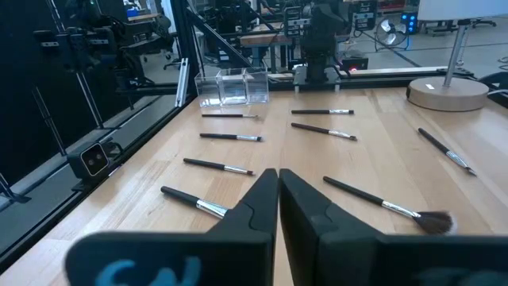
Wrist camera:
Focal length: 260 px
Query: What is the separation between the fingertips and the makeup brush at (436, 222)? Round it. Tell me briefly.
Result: From the fingertips, the distance to the makeup brush at (436, 222) comes to 0.26 meters.
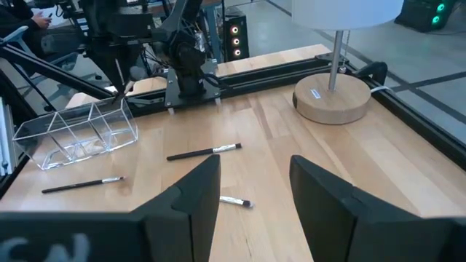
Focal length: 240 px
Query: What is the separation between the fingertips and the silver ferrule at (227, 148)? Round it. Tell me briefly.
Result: From the fingertips, the distance to the silver ferrule at (227, 148) comes to 0.31 meters.
